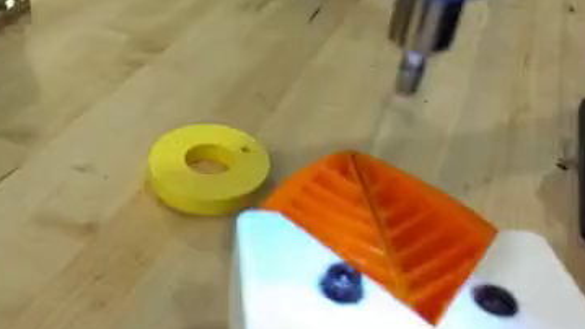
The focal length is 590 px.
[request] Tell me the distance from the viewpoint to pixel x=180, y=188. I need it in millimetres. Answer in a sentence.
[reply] The camera is separated from pixel x=180, y=188 by 401 mm.
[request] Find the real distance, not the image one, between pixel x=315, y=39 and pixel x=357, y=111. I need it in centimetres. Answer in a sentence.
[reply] Taking depth into account, pixel x=315, y=39 and pixel x=357, y=111 are 14.0 cm apart.
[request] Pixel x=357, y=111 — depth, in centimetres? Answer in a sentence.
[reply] Relative to the camera, pixel x=357, y=111 sits at a depth of 53.4 cm.
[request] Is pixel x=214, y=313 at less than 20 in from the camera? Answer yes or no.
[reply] Yes.
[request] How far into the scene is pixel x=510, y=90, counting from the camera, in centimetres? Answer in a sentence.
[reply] Looking through the camera, pixel x=510, y=90 is about 59.8 cm away.
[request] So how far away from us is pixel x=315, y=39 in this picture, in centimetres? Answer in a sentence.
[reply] Pixel x=315, y=39 appears at a camera distance of 63.9 cm.
